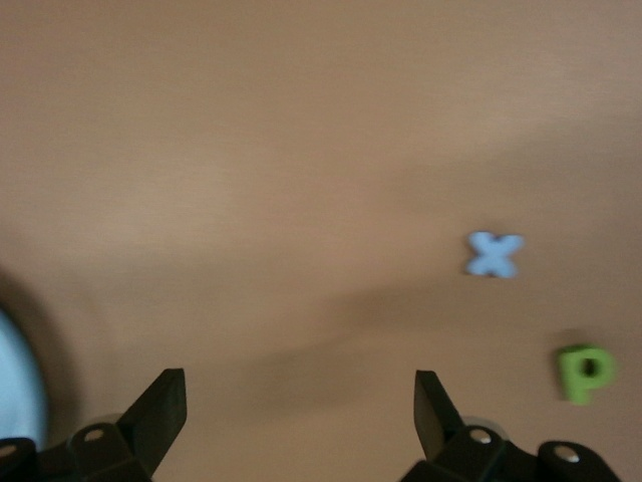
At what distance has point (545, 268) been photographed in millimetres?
217

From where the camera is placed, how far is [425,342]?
23.0 centimetres

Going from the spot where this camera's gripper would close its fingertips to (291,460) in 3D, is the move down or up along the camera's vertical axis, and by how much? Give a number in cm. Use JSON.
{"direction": "down", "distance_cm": 7.7}

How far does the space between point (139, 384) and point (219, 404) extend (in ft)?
0.179

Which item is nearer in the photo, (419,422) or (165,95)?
(419,422)

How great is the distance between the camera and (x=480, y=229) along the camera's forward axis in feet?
0.714

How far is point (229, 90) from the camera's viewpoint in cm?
22.2

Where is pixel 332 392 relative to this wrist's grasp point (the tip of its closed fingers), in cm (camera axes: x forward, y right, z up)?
(7.6, 1.5, -2.9)

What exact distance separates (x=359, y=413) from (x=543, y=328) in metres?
0.119

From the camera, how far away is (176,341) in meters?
0.246

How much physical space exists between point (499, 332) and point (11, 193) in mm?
312

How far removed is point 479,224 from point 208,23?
19.0 cm

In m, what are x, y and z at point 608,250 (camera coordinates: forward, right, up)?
(0.212, 0.156, -0.003)

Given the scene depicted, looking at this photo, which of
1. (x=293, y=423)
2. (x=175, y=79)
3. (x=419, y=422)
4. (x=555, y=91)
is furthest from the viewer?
(x=293, y=423)

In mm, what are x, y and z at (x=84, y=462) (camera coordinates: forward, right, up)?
(95, -59, -53)

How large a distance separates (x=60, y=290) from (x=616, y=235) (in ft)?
1.098

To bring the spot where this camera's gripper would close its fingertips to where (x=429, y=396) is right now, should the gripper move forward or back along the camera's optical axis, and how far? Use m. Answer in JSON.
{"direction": "back", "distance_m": 0.037}

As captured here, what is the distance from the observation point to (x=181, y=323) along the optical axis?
24.4cm

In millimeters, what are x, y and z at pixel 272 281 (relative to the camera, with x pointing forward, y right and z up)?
(235, -31, -22)

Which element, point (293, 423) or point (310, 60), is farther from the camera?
point (293, 423)

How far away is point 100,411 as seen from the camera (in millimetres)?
258

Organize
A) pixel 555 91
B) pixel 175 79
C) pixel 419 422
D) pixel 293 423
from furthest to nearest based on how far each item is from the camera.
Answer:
1. pixel 293 423
2. pixel 175 79
3. pixel 555 91
4. pixel 419 422

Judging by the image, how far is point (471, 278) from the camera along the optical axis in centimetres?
22.2

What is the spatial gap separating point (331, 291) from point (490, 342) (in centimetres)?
9.7

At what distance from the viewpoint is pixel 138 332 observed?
9.77 inches

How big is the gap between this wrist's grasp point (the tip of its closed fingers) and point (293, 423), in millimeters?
97
